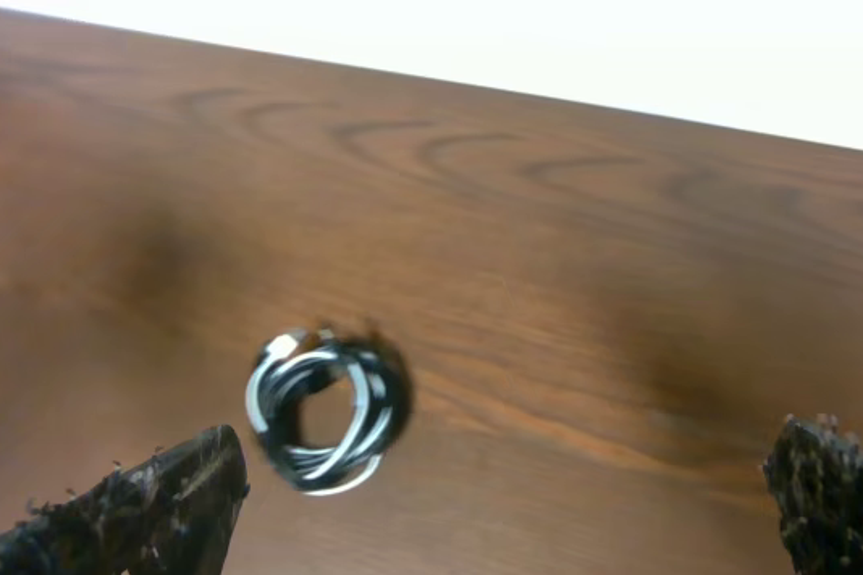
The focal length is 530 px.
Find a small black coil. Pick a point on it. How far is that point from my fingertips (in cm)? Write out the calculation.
Where the fingertips would meet: at (496, 481), depth ≈ 9.5 cm
Small black coil: at (306, 360), depth ≈ 38.2 cm
Ahead = object depth - fingertip depth = 38.2 - 9.5 = 28.7 cm
Right of the fingertips ≈ -13.9 cm
Down from the fingertips ≈ 1.8 cm
Total distance = sqrt(ahead^2 + right^2 + down^2) = sqrt(28.7^2 + (-13.9)^2 + 1.8^2) = 31.9 cm
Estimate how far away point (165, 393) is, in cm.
40.6
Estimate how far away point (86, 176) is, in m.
0.529
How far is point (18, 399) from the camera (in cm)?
41.1
